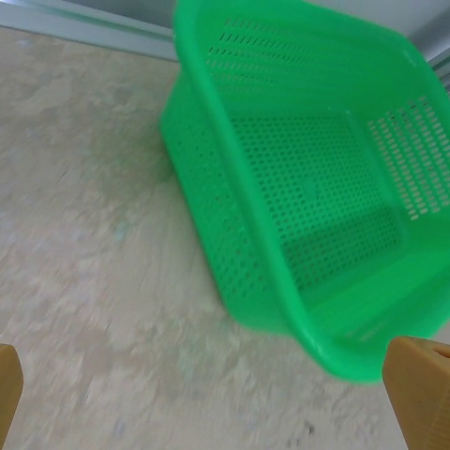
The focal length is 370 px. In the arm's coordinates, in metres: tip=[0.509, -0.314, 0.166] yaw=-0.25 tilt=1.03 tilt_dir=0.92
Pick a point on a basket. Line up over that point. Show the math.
Basket: at (199, 178)
Spot straight below the gripper: (60, 377)
Gap right in the image ≈ 0.064 m
Gap up in the image ≈ 0.128 m
Image right, in the arm's axes = (cos(yaw), sin(yaw)) = (cos(-0.25), sin(-0.25)) = (0.969, -0.247)
Image up, in the arm's axes = (-sin(yaw), cos(yaw)) = (0.247, 0.969)
Move = gap right × image right + gap up × image up = 0.064 × (0.969, -0.247) + 0.128 × (0.247, 0.969) = (0.094, 0.108) m
Target = tip + move = (0.509, -0.314) + (0.094, 0.108) = (0.603, -0.206) m
Length of the move = √(0.094² + 0.108²) = 0.143 m
Already lined up (within 0.02 m)? 0.143 ≥ 0.02, so no
